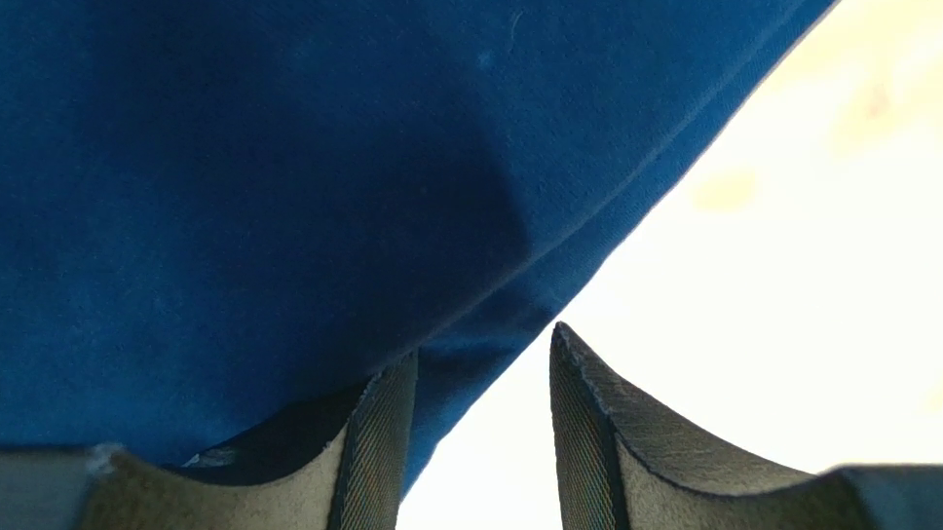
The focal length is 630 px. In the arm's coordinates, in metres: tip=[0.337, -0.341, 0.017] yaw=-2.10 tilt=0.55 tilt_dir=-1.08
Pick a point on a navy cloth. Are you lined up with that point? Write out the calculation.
Navy cloth: pixel (273, 140)
Going straight down, the gripper lands at: (478, 335)
Gap right in the image ~ -0.041 m
Gap up in the image ~ 0.050 m
Image right, in the arm's axes = (cos(yaw), sin(yaw)) = (cos(-2.10), sin(-2.10)) = (-0.505, -0.863)
Image up, in the arm's axes = (-sin(yaw), cos(yaw)) = (0.863, -0.505)
Move = gap right * image right + gap up * image up = -0.041 * (-0.505, -0.863) + 0.050 * (0.863, -0.505) = (0.064, 0.010) m
Target = tip + move = (0.337, -0.341) + (0.064, 0.010) = (0.401, -0.331) m
Distance to move = sqrt(0.064**2 + 0.010**2) = 0.065 m
Lined up (within 0.02 m)? 0.065 >= 0.02, so no
